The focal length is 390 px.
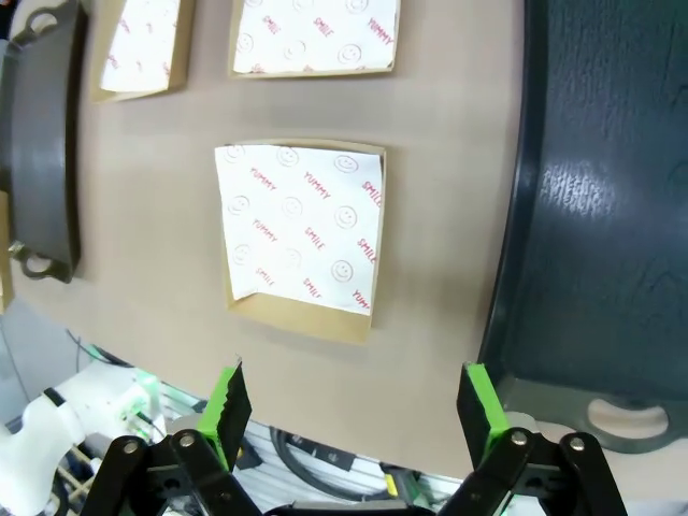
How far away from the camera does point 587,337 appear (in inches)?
9.82

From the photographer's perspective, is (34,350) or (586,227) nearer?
(586,227)

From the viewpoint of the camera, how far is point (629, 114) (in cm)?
19.9

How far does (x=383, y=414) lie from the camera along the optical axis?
32.9 centimetres

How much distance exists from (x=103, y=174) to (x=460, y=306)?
15.81 inches

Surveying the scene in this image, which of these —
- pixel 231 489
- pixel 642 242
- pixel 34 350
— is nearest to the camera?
pixel 231 489

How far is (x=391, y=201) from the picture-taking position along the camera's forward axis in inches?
10.92

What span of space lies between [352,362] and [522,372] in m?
0.141

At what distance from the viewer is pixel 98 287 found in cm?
43.3

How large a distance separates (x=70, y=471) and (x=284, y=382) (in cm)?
318.1

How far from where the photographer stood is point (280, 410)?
0.371 meters

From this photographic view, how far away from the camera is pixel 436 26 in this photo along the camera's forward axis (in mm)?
232

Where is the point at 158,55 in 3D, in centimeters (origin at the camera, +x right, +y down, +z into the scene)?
(-18.4, -20.5, 30.7)

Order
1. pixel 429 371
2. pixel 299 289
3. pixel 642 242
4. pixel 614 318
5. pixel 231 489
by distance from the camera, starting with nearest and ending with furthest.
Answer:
pixel 231 489 → pixel 642 242 → pixel 614 318 → pixel 429 371 → pixel 299 289

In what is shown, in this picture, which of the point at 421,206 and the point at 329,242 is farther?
the point at 329,242

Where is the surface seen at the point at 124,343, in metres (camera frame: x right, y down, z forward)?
(-0.291, 0.099, 0.441)

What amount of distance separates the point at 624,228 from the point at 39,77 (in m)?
0.710

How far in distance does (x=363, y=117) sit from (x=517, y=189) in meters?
0.120

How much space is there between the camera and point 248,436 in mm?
608

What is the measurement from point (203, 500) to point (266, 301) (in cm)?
26.5

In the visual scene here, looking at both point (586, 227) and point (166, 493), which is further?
point (586, 227)

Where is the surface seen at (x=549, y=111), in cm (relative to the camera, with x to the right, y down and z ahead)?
(13.2, -10.3, 22.0)

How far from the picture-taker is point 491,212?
0.254 metres
